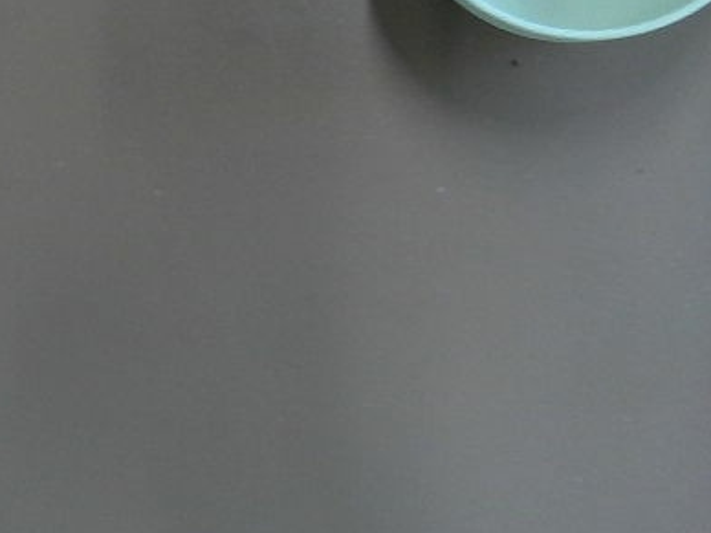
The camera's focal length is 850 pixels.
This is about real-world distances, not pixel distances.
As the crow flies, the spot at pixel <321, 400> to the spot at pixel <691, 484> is 148 mm.
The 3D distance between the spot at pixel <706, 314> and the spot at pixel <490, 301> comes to 84 mm.
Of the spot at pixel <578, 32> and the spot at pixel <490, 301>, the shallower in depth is the spot at pixel <578, 32>.
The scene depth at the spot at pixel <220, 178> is 341 mm.
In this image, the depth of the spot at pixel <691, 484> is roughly 346 mm.
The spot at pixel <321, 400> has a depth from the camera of 344 mm.
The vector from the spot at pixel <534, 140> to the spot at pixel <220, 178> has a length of 127 mm.
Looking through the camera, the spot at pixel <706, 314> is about 344 mm away.
